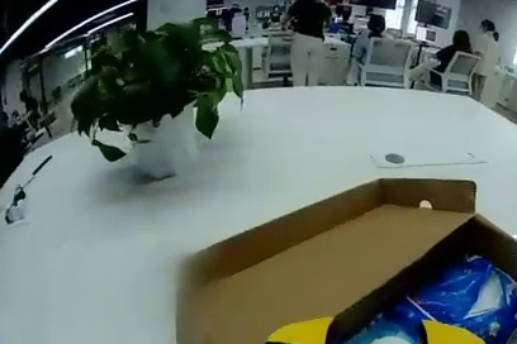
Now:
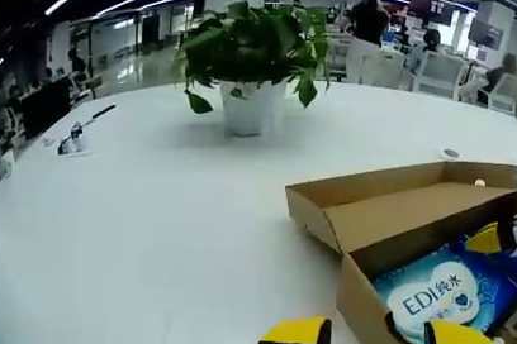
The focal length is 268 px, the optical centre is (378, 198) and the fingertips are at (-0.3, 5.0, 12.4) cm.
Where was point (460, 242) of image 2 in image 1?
[400, 307]
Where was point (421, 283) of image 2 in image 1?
out of view
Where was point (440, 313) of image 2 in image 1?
out of view
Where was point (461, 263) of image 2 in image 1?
[403, 337]
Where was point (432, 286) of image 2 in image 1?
out of view
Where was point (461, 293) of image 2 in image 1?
out of view
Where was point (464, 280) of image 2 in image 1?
out of view
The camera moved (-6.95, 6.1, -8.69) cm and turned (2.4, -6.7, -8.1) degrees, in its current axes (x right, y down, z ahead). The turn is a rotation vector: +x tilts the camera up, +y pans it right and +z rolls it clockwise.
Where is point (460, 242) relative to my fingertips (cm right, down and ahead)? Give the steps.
Match in image 1: (400, 307)
Lens distortion: small
Without the rotation = (400, 307) rotated by (-2.4, 6.7, 8.1) degrees = (416, 326)
Disparity in y = 326 − 242 = 84 px
Pixels from centre = 326 − 198 = 128 px
Depth = (focal length × move down − pixels from centre × move ahead) / disparity = (268 × 6.1 − 128 × (-8.69)) / 84 = (1634.8 − (-1112.32)) / 84 = 2747.12 / 84 = 32.7 cm
Right of the camera ≈ 10.4 cm
Down from the camera ≈ 5.5 cm
Offset = (right, down, depth) − fingertips = (10.4, 5.5, 32.7) − (-0.3, 5.0, 12.4) = (10.7, 0.5, 20.3) cm
If I closed now, would that point be between the fingertips? no
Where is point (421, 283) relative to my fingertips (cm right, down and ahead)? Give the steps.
Match in image 1: out of view, so can't triangulate
Estimated depth ≈ 26.7 cm
Right of the camera ≈ 4.4 cm
Down from the camera ≈ 8.9 cm
Offset = (right, down, depth) − fingertips = (4.4, 8.9, 26.7) − (-0.3, 5.0, 12.4) = (4.7, 3.9, 14.3) cm
If I closed now, would that point be between the fingertips? no
